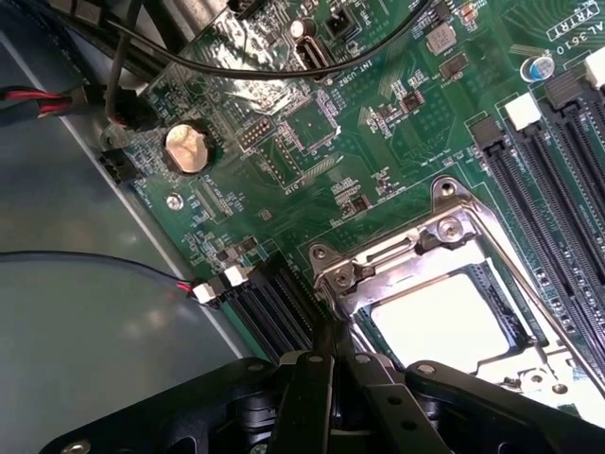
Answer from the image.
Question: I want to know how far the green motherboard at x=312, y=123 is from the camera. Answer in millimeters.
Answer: 139mm

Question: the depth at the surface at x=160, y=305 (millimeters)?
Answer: 162mm

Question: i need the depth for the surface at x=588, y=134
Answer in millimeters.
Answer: 113mm

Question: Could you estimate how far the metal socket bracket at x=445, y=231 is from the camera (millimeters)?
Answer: 133mm

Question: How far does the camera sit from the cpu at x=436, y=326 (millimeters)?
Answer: 146mm

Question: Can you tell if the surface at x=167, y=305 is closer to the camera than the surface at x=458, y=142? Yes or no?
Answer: No

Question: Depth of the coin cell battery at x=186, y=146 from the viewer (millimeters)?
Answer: 152mm

